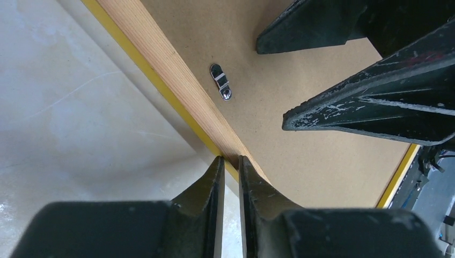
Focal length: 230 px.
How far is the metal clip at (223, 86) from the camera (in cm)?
15.1
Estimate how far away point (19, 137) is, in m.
0.098
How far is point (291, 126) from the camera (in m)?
0.116
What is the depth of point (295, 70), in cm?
18.8
